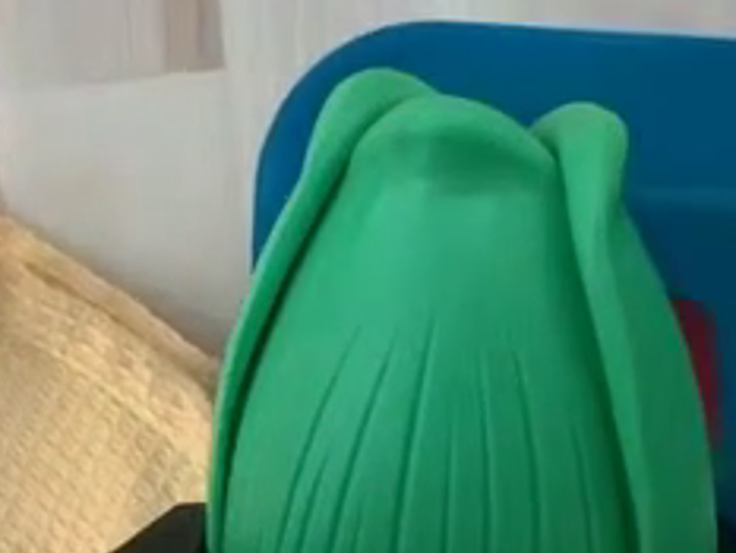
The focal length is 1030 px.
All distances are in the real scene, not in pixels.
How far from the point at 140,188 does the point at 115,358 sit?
31 mm

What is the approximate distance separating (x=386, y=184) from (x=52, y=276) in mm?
115

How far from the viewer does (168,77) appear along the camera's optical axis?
0.606 feet

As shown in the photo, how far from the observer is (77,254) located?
18.4cm

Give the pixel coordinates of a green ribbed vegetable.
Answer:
(465, 491)

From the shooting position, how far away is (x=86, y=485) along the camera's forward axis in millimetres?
174

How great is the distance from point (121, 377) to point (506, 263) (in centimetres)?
11.1

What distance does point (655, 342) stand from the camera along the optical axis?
78mm

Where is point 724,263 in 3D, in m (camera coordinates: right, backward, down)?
(0.060, -0.174, -0.002)

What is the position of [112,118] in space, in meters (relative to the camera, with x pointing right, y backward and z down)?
(-0.046, -0.185, -0.028)

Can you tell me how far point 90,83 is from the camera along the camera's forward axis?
0.186 m

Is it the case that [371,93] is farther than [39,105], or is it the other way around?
[39,105]

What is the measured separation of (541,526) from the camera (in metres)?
0.076

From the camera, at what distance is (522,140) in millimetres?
80

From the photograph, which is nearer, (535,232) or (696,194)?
(535,232)

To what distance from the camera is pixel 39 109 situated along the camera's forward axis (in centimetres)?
18.6

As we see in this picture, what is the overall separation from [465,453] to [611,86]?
110mm
